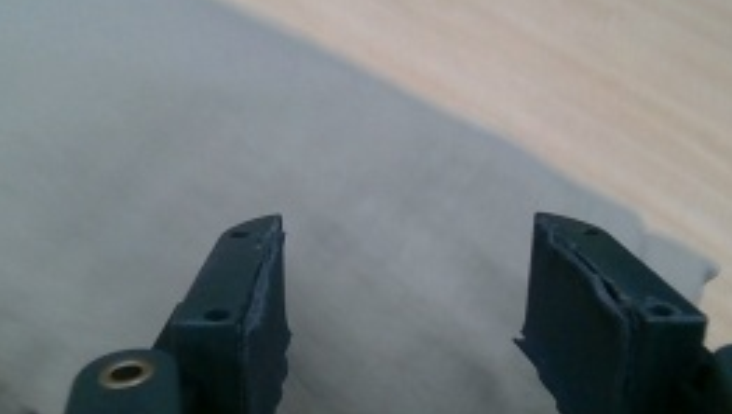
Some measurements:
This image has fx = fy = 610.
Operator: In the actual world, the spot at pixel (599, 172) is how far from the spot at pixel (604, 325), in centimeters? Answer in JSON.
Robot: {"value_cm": 17.3}
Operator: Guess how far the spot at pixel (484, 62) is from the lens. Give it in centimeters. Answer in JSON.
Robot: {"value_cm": 27.1}
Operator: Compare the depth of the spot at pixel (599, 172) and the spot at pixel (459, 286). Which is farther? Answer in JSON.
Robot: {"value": "spot at pixel (599, 172)"}
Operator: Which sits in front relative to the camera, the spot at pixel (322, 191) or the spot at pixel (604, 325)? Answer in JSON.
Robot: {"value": "spot at pixel (604, 325)"}
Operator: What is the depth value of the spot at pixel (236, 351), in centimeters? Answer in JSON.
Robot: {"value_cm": 7.0}
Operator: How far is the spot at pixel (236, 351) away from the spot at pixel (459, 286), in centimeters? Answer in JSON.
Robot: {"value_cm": 8.8}
